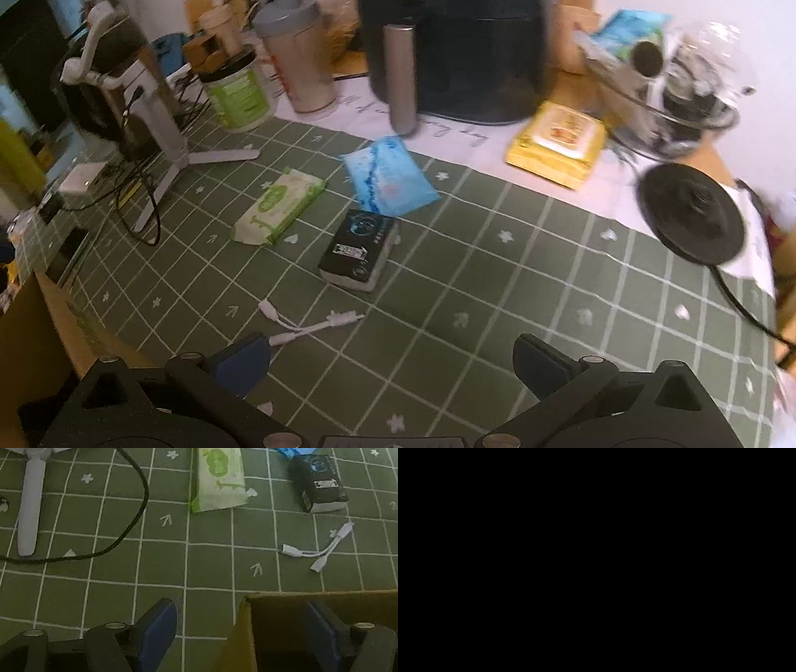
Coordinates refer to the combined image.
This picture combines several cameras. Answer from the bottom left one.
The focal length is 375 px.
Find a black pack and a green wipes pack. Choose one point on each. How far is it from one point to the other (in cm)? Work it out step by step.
Black pack: pixel (320, 484), depth ≈ 42.8 cm
Green wipes pack: pixel (220, 473), depth ≈ 41.4 cm
Difference in the image plane ≈ 11.6 cm
Depth difference = 42.8 - 41.4 = 1.4 cm
Straight-line distance = √(difference in the image plane² + depth difference²) = √(11.6² + 1.4²) = 11.7 cm
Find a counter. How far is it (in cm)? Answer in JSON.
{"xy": [194, 569], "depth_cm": 37.0}
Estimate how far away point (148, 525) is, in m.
0.387
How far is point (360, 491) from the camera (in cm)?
47.2
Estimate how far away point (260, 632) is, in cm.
22.8
